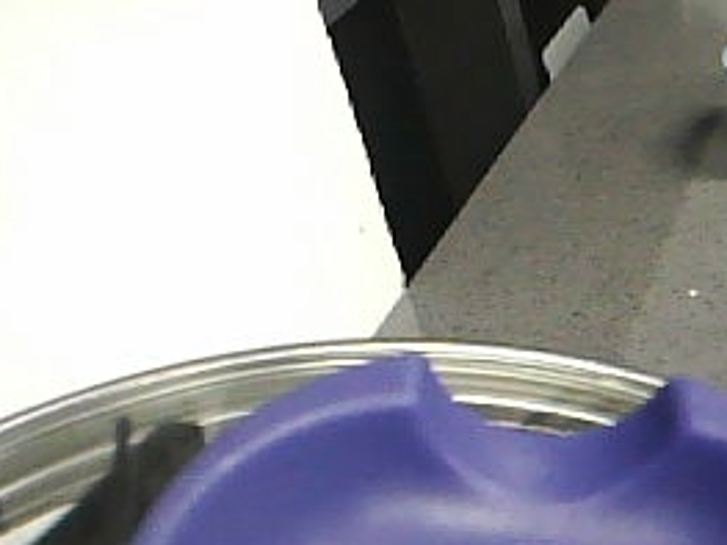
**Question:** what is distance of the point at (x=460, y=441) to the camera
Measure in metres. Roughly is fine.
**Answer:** Roughly 0.10 m

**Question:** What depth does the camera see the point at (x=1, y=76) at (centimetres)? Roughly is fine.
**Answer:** Roughly 64 cm

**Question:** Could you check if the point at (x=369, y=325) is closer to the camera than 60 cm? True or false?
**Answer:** False

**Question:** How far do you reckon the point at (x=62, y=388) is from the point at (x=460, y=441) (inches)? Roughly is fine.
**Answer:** Roughly 24 in

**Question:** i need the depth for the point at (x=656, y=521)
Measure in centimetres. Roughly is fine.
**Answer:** Roughly 10 cm

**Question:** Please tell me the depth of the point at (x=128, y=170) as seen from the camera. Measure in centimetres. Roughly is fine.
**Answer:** Roughly 72 cm

